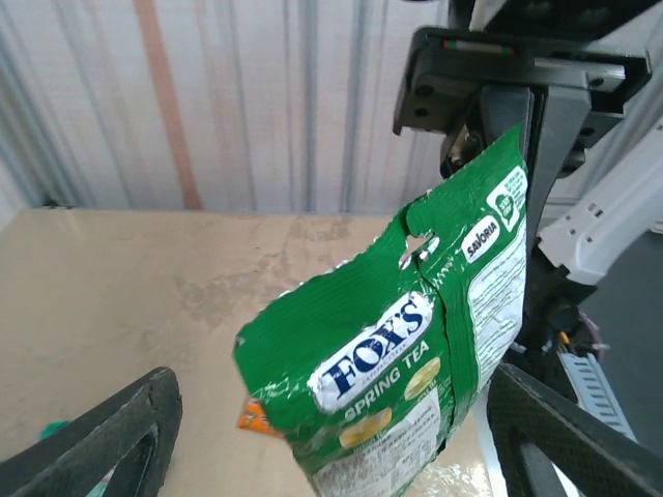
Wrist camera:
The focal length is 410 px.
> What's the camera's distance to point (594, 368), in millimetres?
510 mm
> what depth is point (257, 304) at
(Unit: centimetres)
56.7 cm
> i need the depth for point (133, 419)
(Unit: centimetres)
7.7 cm
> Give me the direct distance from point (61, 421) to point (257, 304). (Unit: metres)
0.255 m
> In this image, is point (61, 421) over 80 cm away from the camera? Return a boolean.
false
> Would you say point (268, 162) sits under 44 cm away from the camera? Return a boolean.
false
